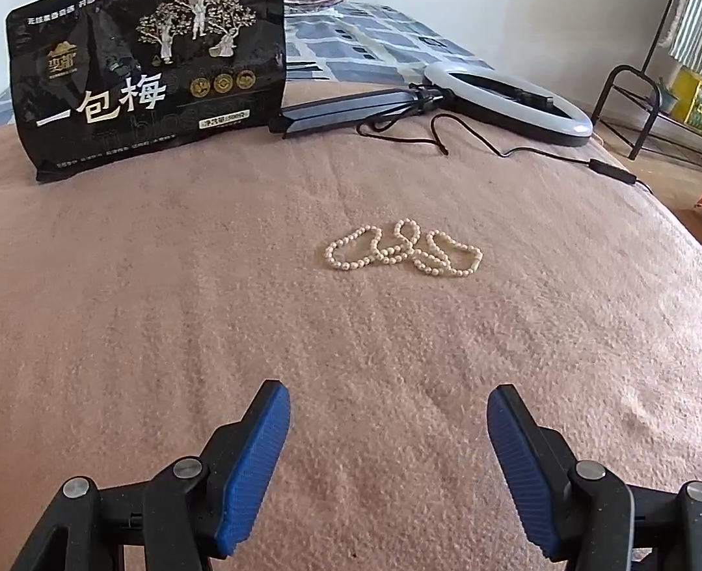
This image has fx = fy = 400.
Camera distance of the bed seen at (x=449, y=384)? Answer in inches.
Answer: 7.2
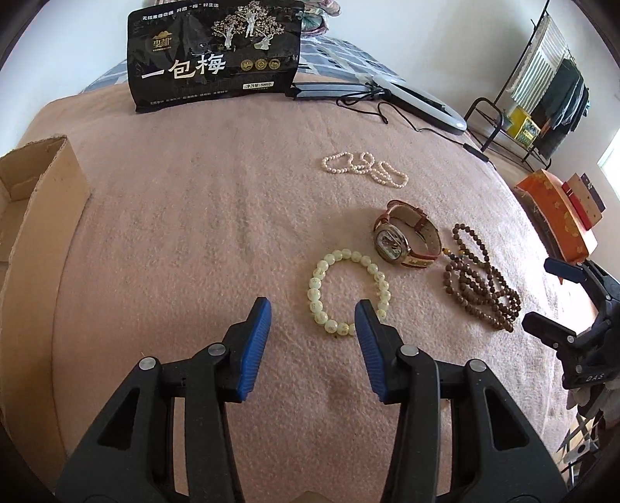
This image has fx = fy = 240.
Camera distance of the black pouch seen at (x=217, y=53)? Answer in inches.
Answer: 8.5
